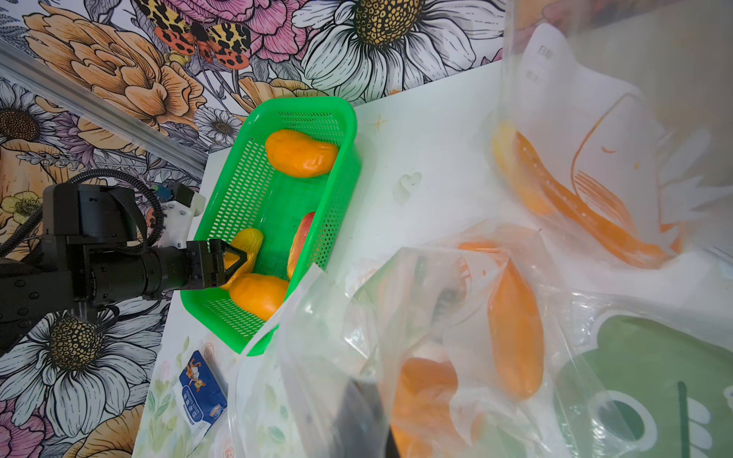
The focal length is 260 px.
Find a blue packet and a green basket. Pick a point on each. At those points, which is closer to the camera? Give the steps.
Blue packet: pixel (199, 396), depth ≈ 44.2 cm
Green basket: pixel (263, 199), depth ≈ 52.8 cm
Compare the depths: 44.2 < 52.8
Closer to the camera: blue packet
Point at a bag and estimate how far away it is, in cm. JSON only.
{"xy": [612, 142], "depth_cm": 16.4}
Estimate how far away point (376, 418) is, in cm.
7.4
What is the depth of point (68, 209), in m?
0.258
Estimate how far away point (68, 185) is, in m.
0.260
